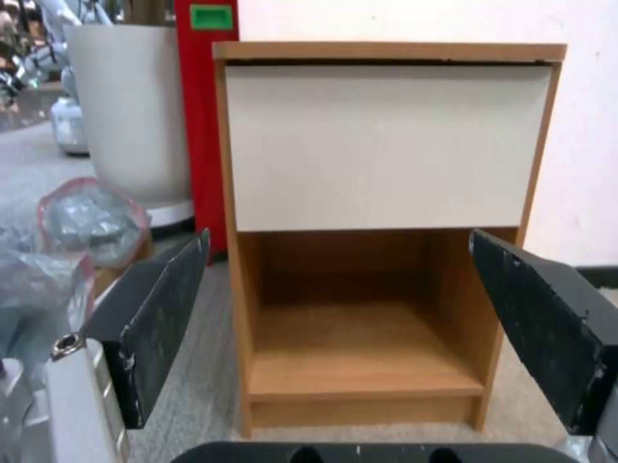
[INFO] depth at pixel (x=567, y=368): 7.7 centimetres
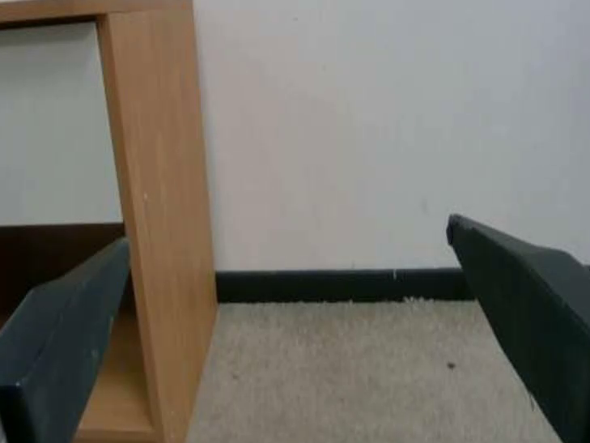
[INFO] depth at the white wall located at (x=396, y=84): 72.0 centimetres
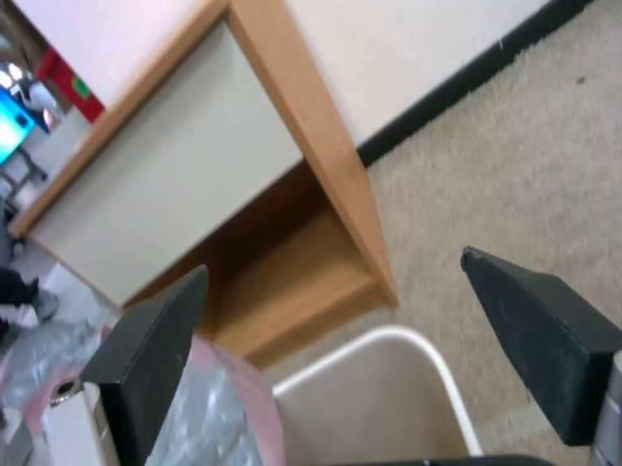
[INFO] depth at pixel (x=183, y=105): 37.3 centimetres
